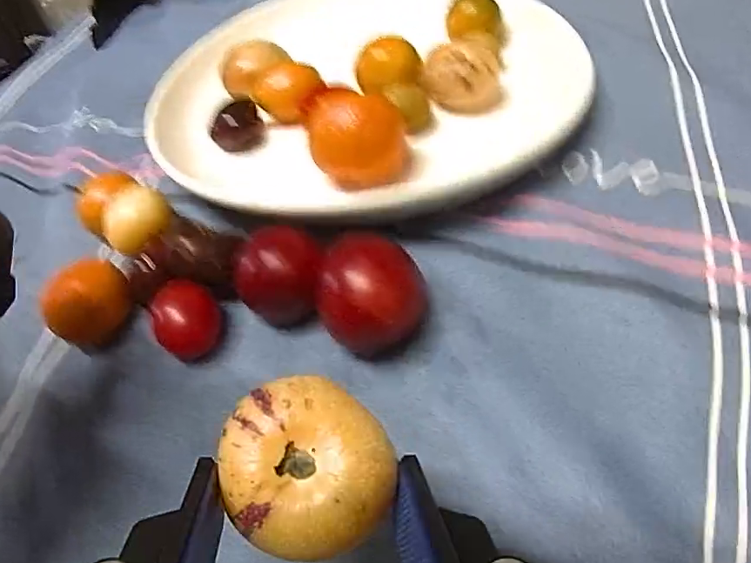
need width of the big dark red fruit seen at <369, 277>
1.5 inches.
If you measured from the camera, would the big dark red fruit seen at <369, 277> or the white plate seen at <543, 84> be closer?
The big dark red fruit.
